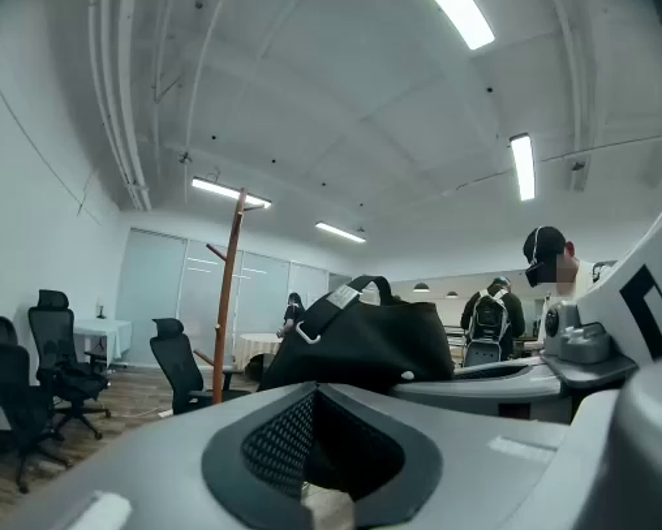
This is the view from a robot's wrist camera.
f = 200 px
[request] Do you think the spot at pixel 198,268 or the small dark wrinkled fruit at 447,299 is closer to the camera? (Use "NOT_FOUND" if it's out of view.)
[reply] NOT_FOUND
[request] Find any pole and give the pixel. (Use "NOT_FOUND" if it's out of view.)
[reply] 224,309
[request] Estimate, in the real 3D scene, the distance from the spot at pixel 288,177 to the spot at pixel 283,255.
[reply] 163 cm
